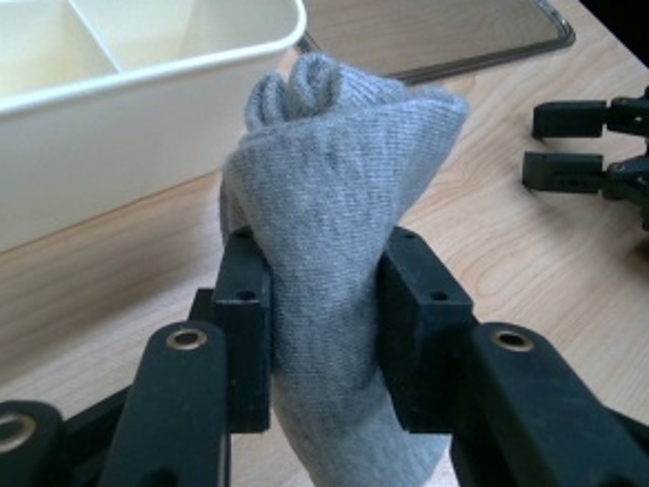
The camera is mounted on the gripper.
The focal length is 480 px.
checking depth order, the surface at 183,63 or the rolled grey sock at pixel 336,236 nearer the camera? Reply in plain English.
The rolled grey sock at pixel 336,236 sits closer.
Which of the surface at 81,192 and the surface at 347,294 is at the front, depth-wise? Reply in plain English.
The surface at 347,294 is in front.
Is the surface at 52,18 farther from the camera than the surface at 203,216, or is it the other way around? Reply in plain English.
That's the surface at 203,216.
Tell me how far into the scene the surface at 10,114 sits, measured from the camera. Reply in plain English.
99 mm or so.
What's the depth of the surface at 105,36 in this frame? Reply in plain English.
Estimated at 180 mm.
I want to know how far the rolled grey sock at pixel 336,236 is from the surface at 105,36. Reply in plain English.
153 mm or so.
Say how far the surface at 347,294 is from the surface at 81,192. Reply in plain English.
The distance is about 106 mm.
